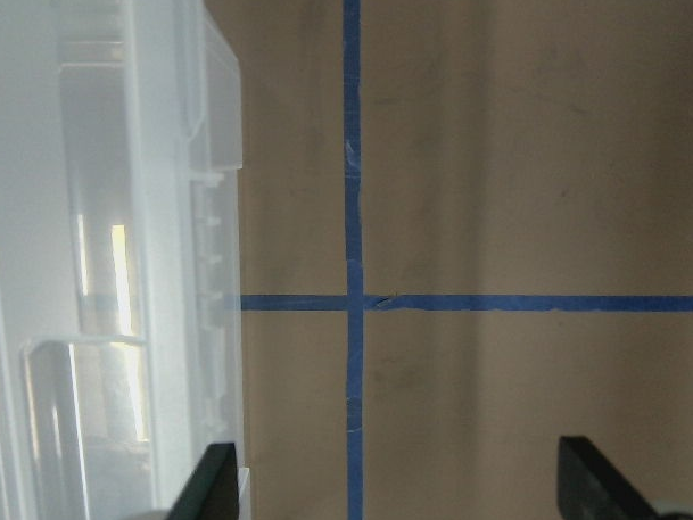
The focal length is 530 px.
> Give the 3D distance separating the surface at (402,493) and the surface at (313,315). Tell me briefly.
The distance is about 13.3 centimetres.
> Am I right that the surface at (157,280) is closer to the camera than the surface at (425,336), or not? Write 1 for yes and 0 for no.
1
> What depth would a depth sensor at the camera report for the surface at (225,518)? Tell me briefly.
Maybe 13.4 centimetres.
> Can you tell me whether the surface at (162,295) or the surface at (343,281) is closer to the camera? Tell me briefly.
The surface at (162,295) is in front.
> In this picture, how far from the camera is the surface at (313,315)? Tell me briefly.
Close to 32.8 centimetres.
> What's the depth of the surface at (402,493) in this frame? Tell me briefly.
I'd estimate 34.6 centimetres.
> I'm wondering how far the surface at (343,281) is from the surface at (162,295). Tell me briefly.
Around 17.2 centimetres, point to point.
